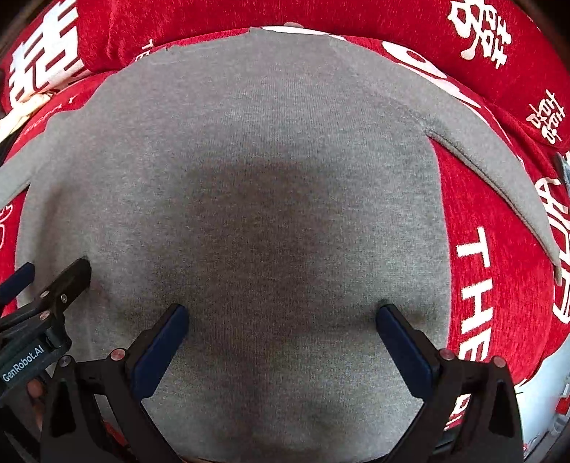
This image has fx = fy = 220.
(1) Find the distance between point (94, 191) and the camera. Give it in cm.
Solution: 12.5 cm
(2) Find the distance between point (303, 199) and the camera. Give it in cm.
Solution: 12.3 cm
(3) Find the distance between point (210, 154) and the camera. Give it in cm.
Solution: 13.3 cm
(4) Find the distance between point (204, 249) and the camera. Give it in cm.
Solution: 11.4 cm
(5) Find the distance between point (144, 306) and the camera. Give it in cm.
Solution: 10.4 cm
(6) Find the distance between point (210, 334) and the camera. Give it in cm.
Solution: 10.1 cm
